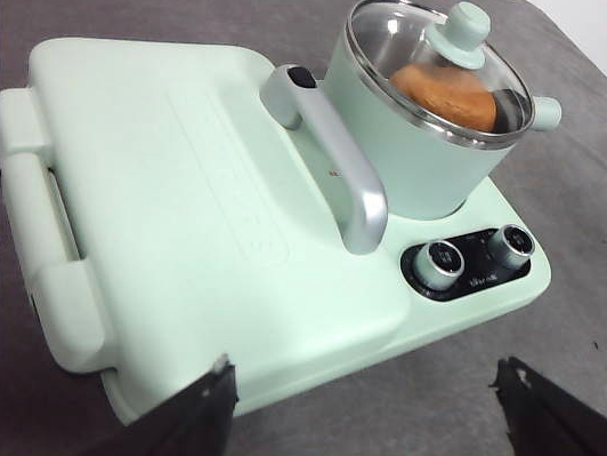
Is the fingertip distance to the lid at x=427, y=62 shorter than 17 cm?
=> Nope
